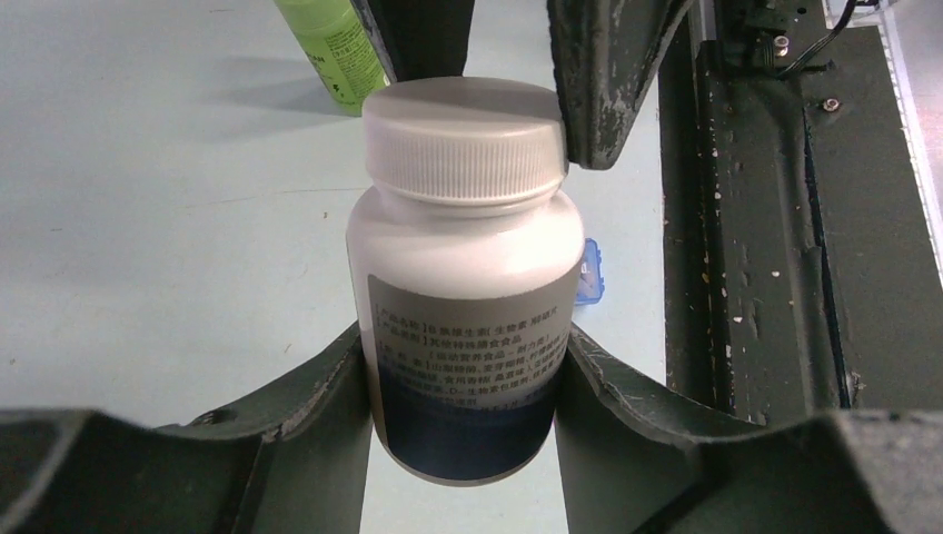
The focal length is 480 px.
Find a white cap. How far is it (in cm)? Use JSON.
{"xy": [466, 144], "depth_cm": 7.5}
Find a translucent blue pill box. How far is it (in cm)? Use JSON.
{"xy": [591, 288], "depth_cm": 28.6}
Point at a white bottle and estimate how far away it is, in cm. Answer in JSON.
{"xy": [466, 241], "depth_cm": 8.4}
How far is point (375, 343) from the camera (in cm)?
10.2
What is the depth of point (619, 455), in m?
0.081
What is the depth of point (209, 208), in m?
0.368
